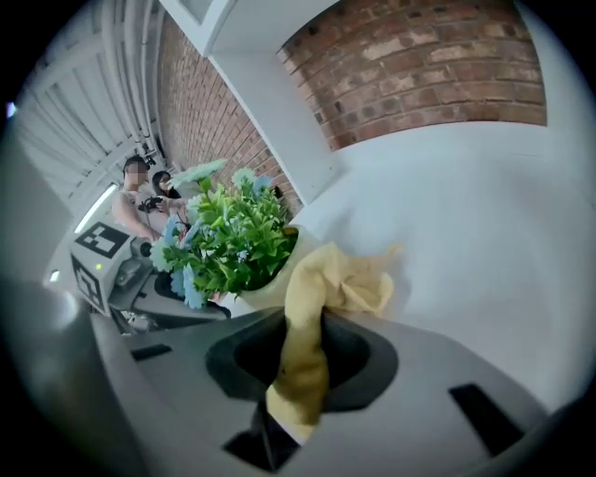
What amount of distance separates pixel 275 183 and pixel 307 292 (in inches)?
36.65

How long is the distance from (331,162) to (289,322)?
0.52m

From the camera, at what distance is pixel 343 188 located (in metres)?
0.38

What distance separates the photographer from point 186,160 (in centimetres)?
154.4

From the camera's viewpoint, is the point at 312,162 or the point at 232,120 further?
the point at 232,120

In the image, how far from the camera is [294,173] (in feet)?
1.18

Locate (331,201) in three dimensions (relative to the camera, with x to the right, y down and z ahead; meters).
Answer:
(0.076, -0.092, 0.355)

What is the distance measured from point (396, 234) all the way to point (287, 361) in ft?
0.69

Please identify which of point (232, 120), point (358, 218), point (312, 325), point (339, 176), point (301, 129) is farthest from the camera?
point (232, 120)

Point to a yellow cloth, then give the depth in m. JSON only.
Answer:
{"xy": [320, 299], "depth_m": 0.096}

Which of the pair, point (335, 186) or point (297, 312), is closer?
point (297, 312)

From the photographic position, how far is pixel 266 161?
79.2 centimetres

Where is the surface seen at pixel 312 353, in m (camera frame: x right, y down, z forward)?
(0.007, 0.085, 0.085)

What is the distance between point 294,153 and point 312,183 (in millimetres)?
101

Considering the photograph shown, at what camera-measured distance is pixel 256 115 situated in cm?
26.6

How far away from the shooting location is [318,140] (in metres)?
0.42

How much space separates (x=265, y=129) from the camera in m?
0.29

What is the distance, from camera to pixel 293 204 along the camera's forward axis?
96.9cm
